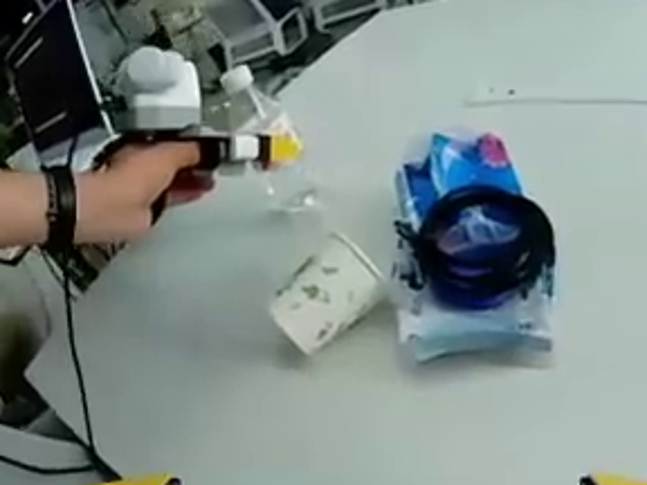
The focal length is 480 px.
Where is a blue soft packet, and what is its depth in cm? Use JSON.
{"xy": [468, 243], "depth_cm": 34.6}
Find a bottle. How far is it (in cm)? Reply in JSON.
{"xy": [261, 117], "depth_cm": 45.9}
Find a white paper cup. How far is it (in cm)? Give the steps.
Location: (324, 293)
Edge pixels: (285, 337), (366, 256)
Size in pixels = sqrt((366 - 285)**2 + (337 - 256)**2) = 115 px
Real size ~ 8.4 cm
Depth = focal length * real size / size in pixels = 480 * 8.4 / 115 = 35.1 cm
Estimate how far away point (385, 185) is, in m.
0.509
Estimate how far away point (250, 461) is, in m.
0.317
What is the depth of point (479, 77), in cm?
63.1
